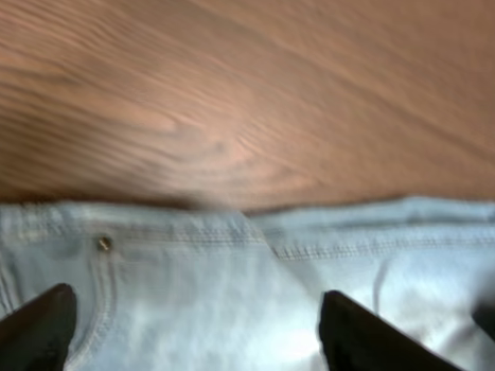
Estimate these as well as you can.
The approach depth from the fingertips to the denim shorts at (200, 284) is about 126 millimeters.
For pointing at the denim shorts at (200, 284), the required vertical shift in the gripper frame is down.
